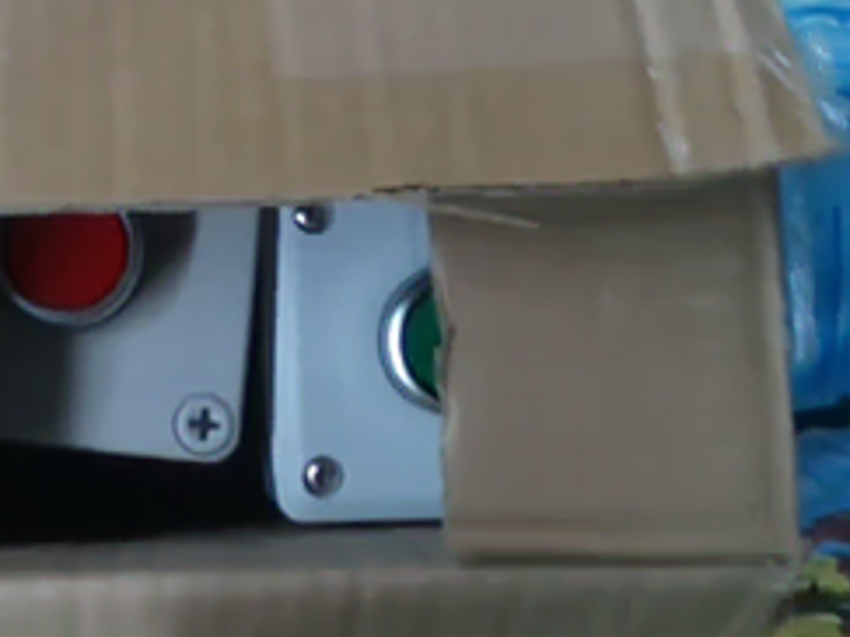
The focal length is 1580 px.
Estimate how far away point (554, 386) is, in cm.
25.1
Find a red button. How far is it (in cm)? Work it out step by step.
Position in the image: (75, 260)
Opposite edges: (1, 271), (141, 271)
Size in pixels = 141 - 1 = 140 px
Actual size ≈ 2.6 cm
Distance from the camera = focal length × actual size / size in pixels = 1580 × 2.6 / 140 = 29.3 cm
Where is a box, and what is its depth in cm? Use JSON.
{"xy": [134, 47], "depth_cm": 24.3}
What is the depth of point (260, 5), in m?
0.248
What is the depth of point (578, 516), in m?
0.249
